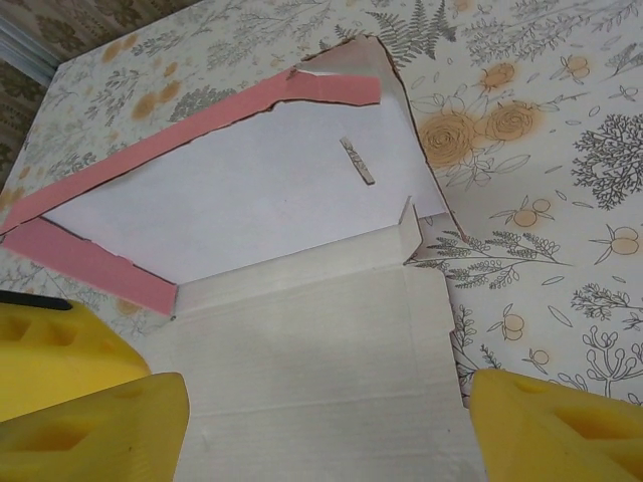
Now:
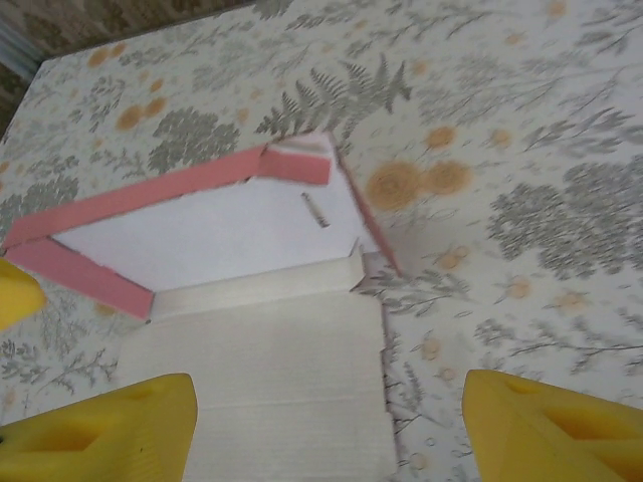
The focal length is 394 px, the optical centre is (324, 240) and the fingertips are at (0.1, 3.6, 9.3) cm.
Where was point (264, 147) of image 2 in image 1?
[292, 69]
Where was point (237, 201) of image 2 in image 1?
[262, 148]
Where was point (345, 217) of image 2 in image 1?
[394, 167]
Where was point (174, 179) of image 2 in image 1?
[180, 124]
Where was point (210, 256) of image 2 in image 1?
[236, 235]
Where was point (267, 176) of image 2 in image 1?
[298, 99]
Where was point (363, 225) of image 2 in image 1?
[419, 171]
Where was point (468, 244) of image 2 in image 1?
[550, 195]
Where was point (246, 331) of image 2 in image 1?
[283, 321]
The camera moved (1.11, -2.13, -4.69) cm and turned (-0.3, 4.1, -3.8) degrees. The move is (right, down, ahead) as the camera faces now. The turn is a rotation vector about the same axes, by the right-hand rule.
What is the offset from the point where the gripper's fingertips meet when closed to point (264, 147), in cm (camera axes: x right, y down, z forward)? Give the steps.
In image 1: (292, 69)
Lens distortion: small
Without the rotation = (292, 69) rotated by (0.3, -4.1, 3.8) degrees = (275, 63)
Disparity in y = 63 - 147 = -84 px
Pixels from centre = 63 - 240 = -177 px
Depth = (focal length × move down - pixels from centre × move ahead) / disparity = (394 × (-2.13) - (-177) × (-4.69)) / (-84) = (-839.22 - 830.13) / (-84) = -1669.35 / (-84) = 19.9 cm
Right of the camera = (x - centre x) × depth / focal length = (264 - 324) × 19.9 / 394 = -3.0 cm
Down from the camera = (y - centre y) × depth / focal length = (147 - 240) × 19.9 / 394 = -4.7 cm
Offset = (right, down, depth) - fingertips = (-3.0, -4.7, 19.9) - (0.1, 3.6, 9.3) = (-3.1, -8.3, 10.6) cm
Between the fingers? no
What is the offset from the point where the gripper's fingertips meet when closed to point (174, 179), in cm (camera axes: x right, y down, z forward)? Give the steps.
In image 1: (180, 124)
Lens distortion: small
Without the rotation = (180, 124) rotated by (0.3, -4.1, 3.8) degrees = (155, 108)
Disparity in y = 108 - 179 = -71 px
Pixels from centre = 108 - 240 = -132 px
Depth = (focal length × move down - pixels from centre × move ahead) / disparity = (394 × (-2.13) - (-132) × (-4.69)) / (-71) = (-839.22 - 619.08) / (-71) = -1458.3 / (-71) = 20.5 cm
Right of the camera = (x - centre x) × depth / focal length = (174 - 324) × 20.5 / 394 = -7.8 cm
Down from the camera = (y - centre y) × depth / focal length = (179 - 240) × 20.5 / 394 = -3.2 cm
Offset = (right, down, depth) - fingertips = (-7.8, -3.2, 20.5) - (0.1, 3.6, 9.3) = (-7.9, -6.8, 11.2) cm
Between the fingers? no
